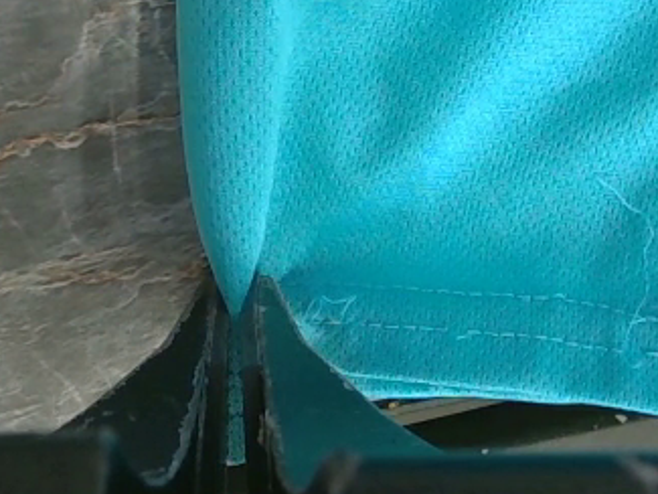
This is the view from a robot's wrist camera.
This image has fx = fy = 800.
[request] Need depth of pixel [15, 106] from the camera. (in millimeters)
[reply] 119 mm
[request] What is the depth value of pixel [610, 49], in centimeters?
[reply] 14.3 cm
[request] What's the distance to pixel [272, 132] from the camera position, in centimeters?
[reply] 12.5 cm
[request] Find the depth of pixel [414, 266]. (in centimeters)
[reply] 15.3 cm
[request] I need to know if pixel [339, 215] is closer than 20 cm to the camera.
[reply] Yep
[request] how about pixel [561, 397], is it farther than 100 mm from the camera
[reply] Yep
